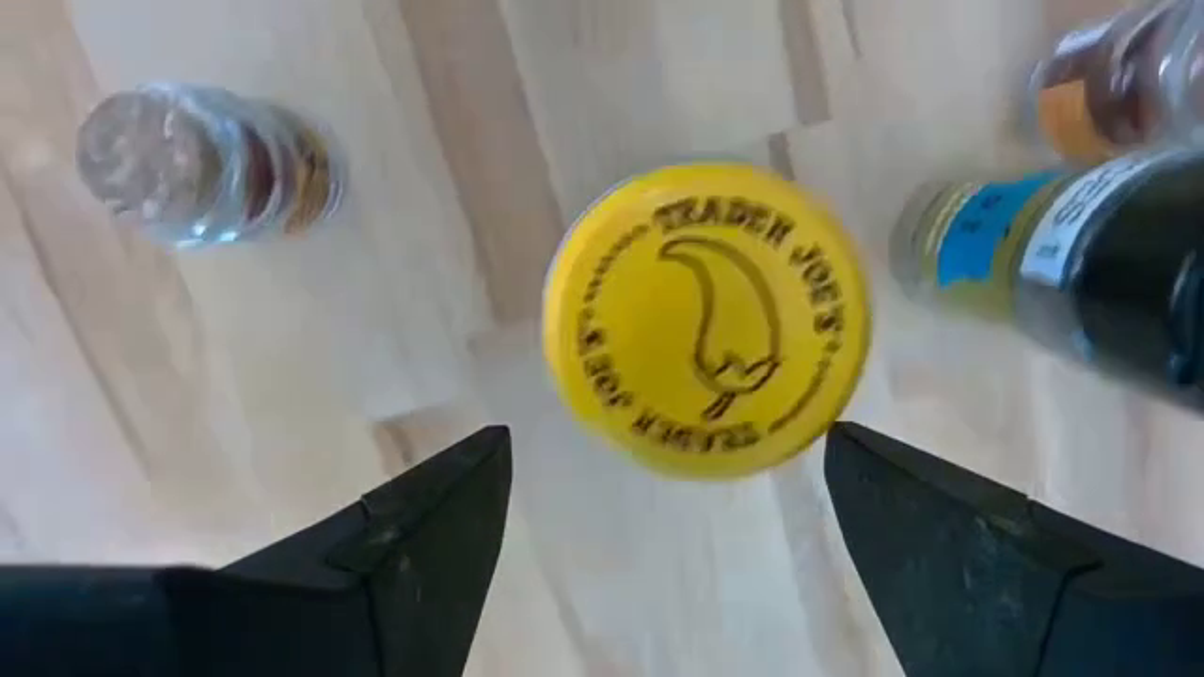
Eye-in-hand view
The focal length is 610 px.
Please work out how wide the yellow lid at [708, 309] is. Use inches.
1.9 in
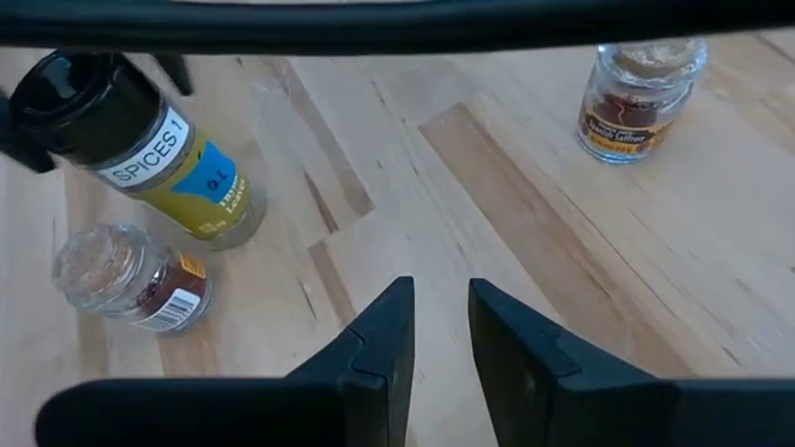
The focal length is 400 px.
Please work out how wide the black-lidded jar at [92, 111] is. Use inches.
1.6 in
